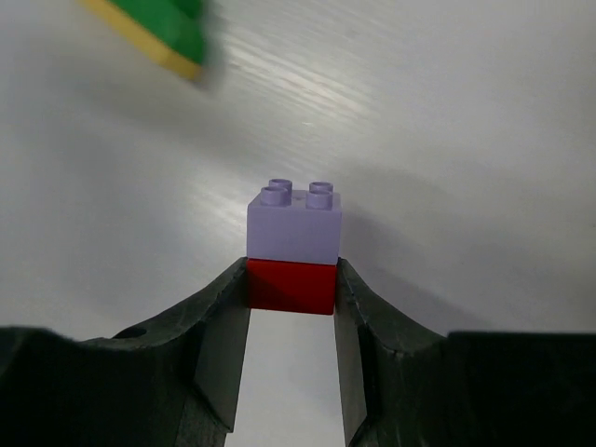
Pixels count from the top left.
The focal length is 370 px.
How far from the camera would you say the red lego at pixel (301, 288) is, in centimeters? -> 13.2
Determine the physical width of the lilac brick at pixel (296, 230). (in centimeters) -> 3.2
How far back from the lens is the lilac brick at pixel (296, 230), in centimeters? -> 12.8
